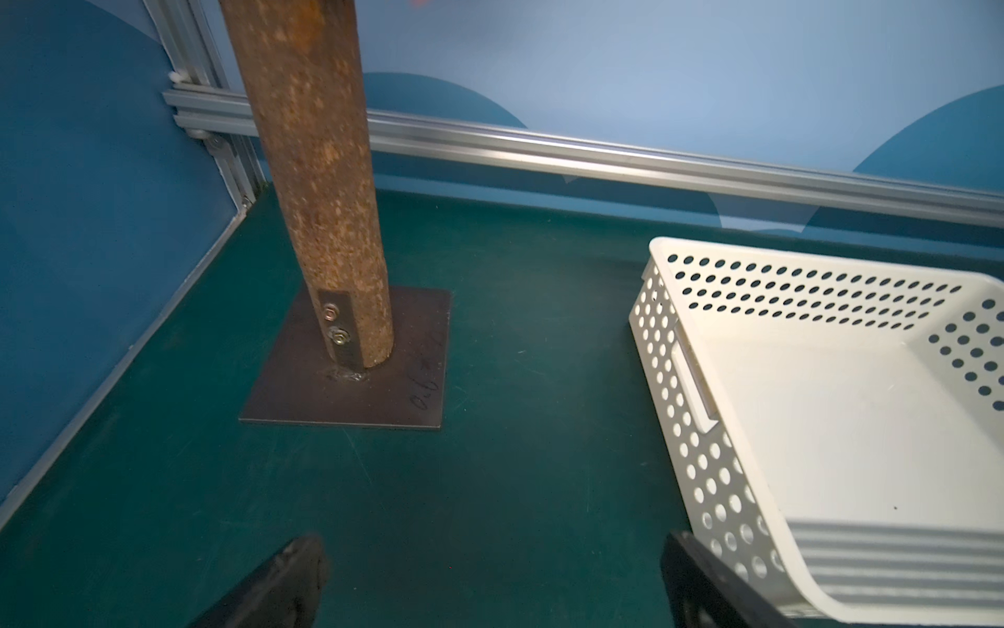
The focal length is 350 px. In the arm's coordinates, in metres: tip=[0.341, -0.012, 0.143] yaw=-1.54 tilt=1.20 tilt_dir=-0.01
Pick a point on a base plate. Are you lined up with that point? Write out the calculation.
Base plate: at (391, 391)
Where the gripper would land if it went straight down: (470, 609)
Offset right in the picture ≈ -0.065 m
Offset up in the picture ≈ 0.122 m
Picture right, in the arm's axes = (cos(yaw), sin(yaw)) = (cos(-1.54), sin(-1.54)) = (0.031, -1.000)
Picture up, in the arm's axes = (-sin(yaw), cos(yaw)) = (1.000, 0.031)
Move = offset right × picture right + offset up × picture up = -0.065 × (0.031, -1.000) + 0.122 × (1.000, 0.031) = (0.120, 0.069) m
Goal = tip + move = (0.341, -0.012) + (0.120, 0.069) = (0.461, 0.057) m
Distance to move = √(0.120² + 0.069²) = 0.138 m
Lined up (within 0.02 m)? 0.138 ≥ 0.02, so no
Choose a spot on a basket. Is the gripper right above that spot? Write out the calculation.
Basket: at (696, 435)
Where the gripper would land if it went straight down: (470, 609)
Offset right in the picture ≈ 0.134 m
Offset up in the picture ≈ 0.079 m
Picture right, in the arm's axes = (cos(yaw), sin(yaw)) = (cos(-1.54), sin(-1.54)) = (0.031, -1.000)
Picture up, in the arm's axes = (-sin(yaw), cos(yaw)) = (1.000, 0.031)
Move = offset right × picture right + offset up × picture up = 0.134 × (0.031, -1.000) + 0.079 × (1.000, 0.031) = (0.083, -0.132) m
Goal = tip + move = (0.341, -0.012) + (0.083, -0.132) = (0.424, -0.144) m
Distance to move = √(0.083² + (-0.132)²) = 0.156 m
Lined up (within 0.02 m)? 0.156 ≥ 0.02, so no
